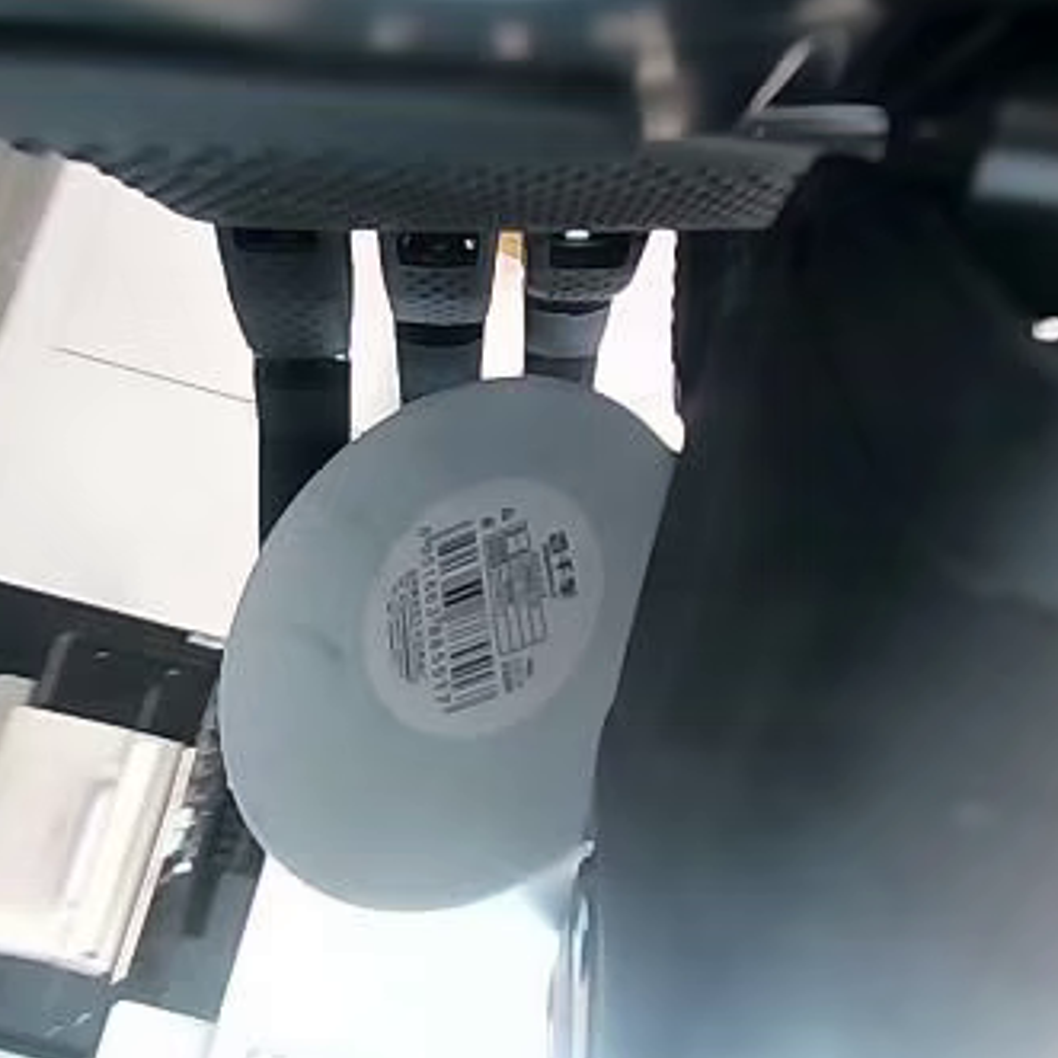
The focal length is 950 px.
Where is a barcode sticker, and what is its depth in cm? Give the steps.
Position in the image: (484, 596)
Opposite edges: (422, 729), (543, 486)
Size in pixels = sqrt((543 - 422)^2 + (729 - 486)^2) = 271 px
True size: about 3.2 cm
Distance from the camera = focal length * true size / size in pixels = 950 * 3.2 / 271 = 11.2 cm
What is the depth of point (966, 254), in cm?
4.7
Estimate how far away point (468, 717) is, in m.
0.108
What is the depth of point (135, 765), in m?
1.345
